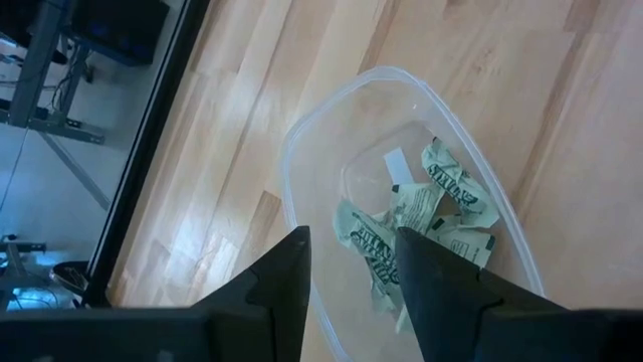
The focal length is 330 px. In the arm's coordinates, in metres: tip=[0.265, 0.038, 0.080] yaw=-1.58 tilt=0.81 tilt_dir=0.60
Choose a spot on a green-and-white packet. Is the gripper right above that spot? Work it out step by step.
Green-and-white packet: pixel (443, 167)
Where the gripper would land: (421, 255)
Error right in the image ≈ 0.020 m
Error up in the image ≈ 0.042 m
Image right, in the arm's axes = (cos(yaw), sin(yaw)) = (cos(-1.58), sin(-1.58)) = (-0.009, -1.000)
Image up, in the arm's axes = (-sin(yaw), cos(yaw)) = (1.000, -0.009)
Move = error right × image right + error up × image up = 0.020 × (-0.009, -1.000) + 0.042 × (1.000, -0.009) = (0.042, -0.020) m
Goal = tip + move = (0.265, 0.038) + (0.042, -0.020) = (0.307, 0.018) m
Distance to move = √(0.042² + (-0.020)²) = 0.047 m
Lined up (within 0.02 m)? 0.047 ≥ 0.02, so no
